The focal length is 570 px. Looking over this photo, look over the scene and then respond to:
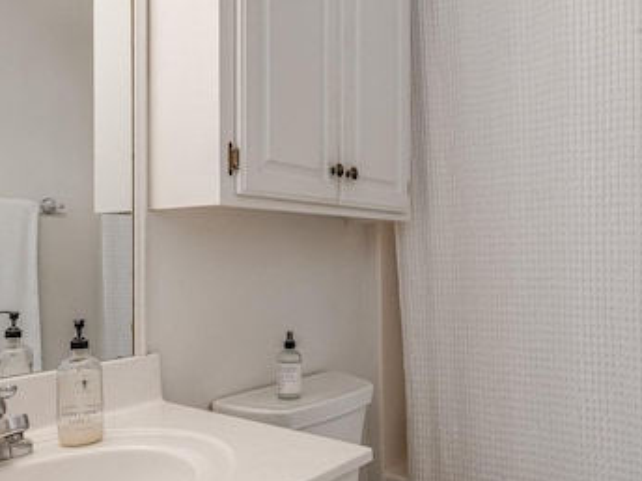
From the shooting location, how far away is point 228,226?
1.41 m

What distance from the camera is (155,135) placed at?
124cm

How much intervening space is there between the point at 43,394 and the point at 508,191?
1.17 meters

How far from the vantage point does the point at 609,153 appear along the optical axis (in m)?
1.34

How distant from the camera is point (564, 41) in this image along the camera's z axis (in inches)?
55.4

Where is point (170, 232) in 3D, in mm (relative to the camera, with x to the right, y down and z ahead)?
(-322, -18, 1285)

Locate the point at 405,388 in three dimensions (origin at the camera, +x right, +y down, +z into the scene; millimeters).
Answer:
(280, 483, 1808)

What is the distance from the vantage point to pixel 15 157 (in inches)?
43.2

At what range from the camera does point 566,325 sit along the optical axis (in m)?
1.40

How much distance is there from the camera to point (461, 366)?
1.60 meters

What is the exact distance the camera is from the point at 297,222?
1.60 meters

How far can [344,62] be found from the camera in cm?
137

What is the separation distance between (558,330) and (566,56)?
712mm

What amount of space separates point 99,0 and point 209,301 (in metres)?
0.67

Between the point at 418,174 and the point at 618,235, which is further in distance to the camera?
the point at 418,174

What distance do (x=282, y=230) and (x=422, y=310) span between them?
0.49m

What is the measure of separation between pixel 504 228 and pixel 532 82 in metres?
0.40

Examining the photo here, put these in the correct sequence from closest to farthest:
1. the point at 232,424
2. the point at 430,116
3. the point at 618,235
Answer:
the point at 232,424, the point at 618,235, the point at 430,116

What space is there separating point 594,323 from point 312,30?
38.7 inches

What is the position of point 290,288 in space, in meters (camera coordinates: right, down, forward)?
(-0.08, 0.13, 1.58)

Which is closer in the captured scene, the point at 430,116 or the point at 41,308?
the point at 41,308

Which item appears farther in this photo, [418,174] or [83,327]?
[418,174]

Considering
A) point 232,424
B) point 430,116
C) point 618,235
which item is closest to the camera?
point 232,424
